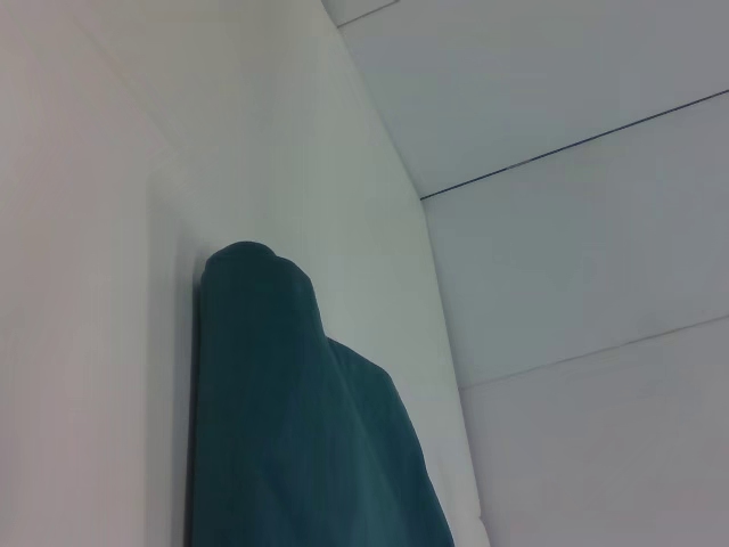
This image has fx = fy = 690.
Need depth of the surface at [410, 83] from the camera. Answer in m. 1.001m
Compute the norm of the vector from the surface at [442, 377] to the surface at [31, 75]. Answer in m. 0.707m
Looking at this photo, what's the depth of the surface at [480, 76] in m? 1.003m
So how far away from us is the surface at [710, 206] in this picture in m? 0.991m
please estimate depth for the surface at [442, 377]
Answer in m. 0.907m
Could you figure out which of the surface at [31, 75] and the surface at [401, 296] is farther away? the surface at [401, 296]
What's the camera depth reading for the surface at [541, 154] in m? 1.136m
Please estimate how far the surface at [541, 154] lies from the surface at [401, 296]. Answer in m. 0.464m
